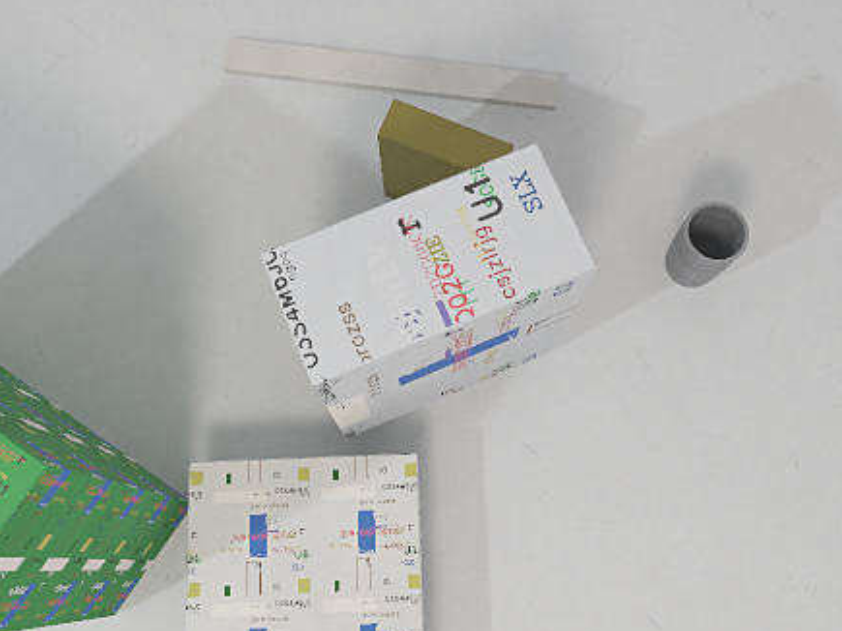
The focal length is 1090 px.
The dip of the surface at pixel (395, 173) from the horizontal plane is 90°.
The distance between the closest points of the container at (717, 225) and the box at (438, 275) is 78 mm.
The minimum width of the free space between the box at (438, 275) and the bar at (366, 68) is 95 mm.
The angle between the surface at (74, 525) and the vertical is 0°.
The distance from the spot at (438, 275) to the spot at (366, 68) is 247 mm.
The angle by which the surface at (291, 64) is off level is 1°.
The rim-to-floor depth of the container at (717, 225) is 50 mm.
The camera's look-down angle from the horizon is 77°.
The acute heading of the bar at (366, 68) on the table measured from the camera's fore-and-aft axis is 81°.
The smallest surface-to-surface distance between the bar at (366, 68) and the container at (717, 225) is 104 mm.
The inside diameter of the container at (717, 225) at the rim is 29 mm.
